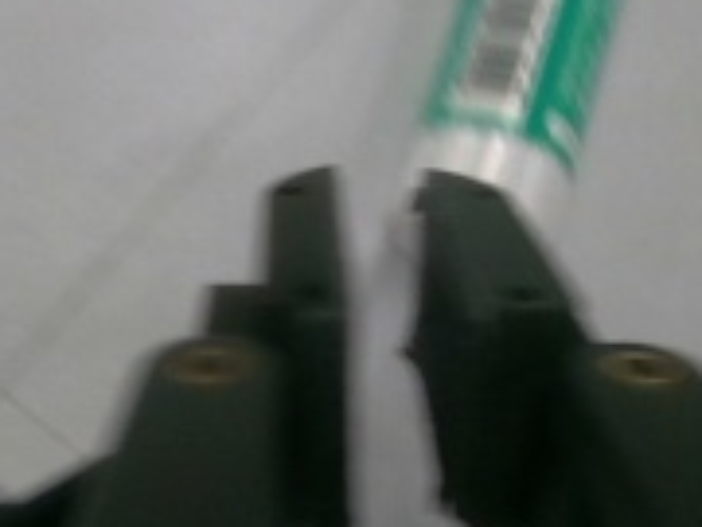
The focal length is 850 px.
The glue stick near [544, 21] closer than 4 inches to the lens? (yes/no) No
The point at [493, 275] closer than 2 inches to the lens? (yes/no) No
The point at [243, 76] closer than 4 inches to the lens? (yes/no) No
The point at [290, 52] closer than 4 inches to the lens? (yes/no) No
